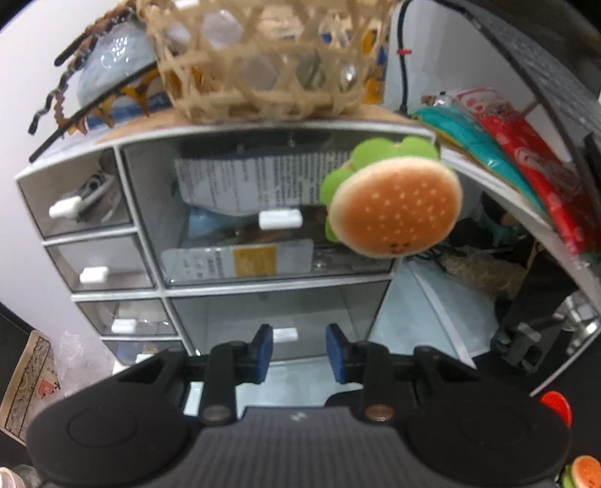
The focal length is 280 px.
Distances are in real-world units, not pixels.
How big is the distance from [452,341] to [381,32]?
0.883 ft

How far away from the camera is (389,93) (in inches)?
9.16

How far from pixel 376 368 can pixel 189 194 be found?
11.2cm

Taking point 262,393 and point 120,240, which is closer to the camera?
point 120,240

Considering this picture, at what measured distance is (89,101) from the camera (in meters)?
0.10

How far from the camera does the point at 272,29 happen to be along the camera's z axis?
0.211ft

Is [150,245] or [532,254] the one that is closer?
[150,245]

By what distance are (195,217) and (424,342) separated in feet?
0.74

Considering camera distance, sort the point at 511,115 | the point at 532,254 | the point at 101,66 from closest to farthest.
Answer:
the point at 101,66, the point at 511,115, the point at 532,254

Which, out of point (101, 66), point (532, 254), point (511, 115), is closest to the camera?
point (101, 66)

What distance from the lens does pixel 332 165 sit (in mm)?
119

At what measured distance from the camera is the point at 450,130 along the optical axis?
187 mm

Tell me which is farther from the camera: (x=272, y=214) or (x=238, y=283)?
(x=238, y=283)

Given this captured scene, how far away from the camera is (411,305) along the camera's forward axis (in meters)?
0.27

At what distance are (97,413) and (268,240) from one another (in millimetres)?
115

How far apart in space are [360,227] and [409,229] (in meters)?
0.02

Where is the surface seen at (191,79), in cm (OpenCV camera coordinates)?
(-3.9, -6.8, 7.9)

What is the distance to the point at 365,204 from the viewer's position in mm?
100

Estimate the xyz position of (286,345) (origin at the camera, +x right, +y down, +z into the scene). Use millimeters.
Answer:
(-10, 63, 209)

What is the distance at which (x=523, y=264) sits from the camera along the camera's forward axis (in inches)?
10.86

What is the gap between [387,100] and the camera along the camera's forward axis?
237 mm

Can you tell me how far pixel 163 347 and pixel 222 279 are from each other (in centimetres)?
8.9

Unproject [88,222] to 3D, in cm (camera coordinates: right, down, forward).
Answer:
(-11.2, -2.2, 11.5)
